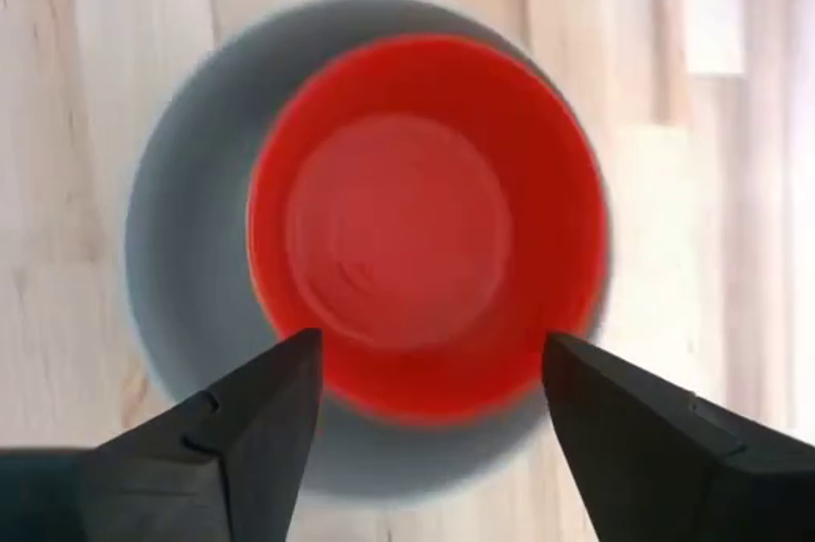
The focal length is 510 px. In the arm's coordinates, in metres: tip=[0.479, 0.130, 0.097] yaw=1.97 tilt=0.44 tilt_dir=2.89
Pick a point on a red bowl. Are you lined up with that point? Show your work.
Red bowl: pixel (423, 229)
Where the gripper would land: (370, 310)
Error right in the picture ≈ 0.019 m
Error up in the picture ≈ 0.029 m
Picture right, in the arm's axes = (cos(yaw), sin(yaw)) = (cos(1.97), sin(1.97)) = (-0.389, 0.921)
Picture up, in the arm's axes = (-sin(yaw), cos(yaw)) = (-0.921, -0.389)
Move = error right * picture right + error up * picture up = 0.019 * (-0.389, 0.921) + 0.029 * (-0.921, -0.389) = (-0.034, 0.006) m
Goal = tip + move = (0.479, 0.130) + (-0.034, 0.006) = (0.445, 0.136) m
Distance to move = sqrt((-0.034)^2 + 0.006^2) = 0.035 m
Lined up (within 0.02 m)? 0.035 >= 0.02, so no
